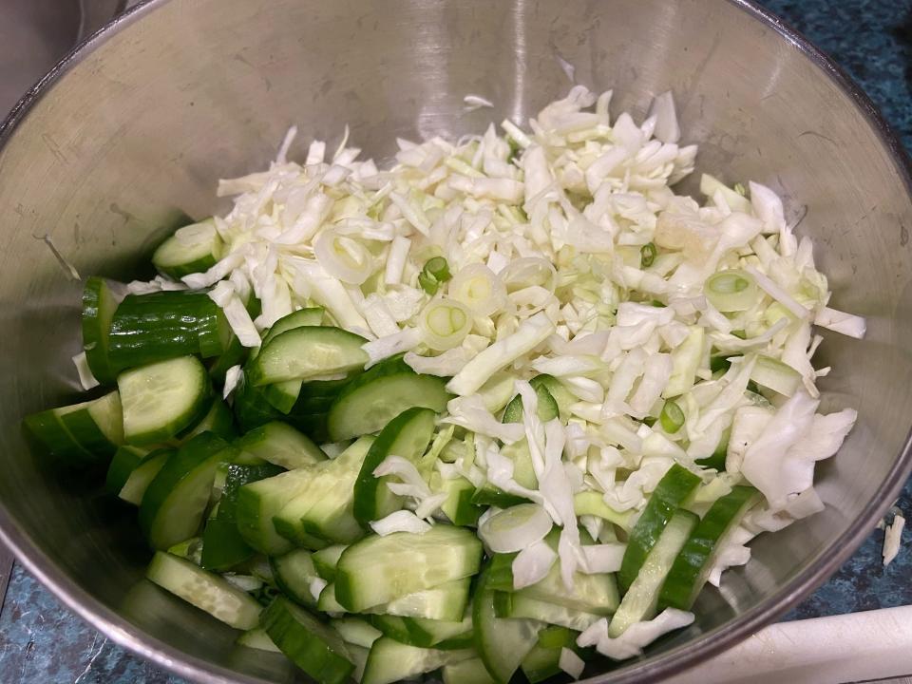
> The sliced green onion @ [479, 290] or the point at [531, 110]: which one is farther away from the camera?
The point at [531, 110]
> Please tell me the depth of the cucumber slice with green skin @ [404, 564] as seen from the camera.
274 millimeters
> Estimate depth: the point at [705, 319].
320 millimeters
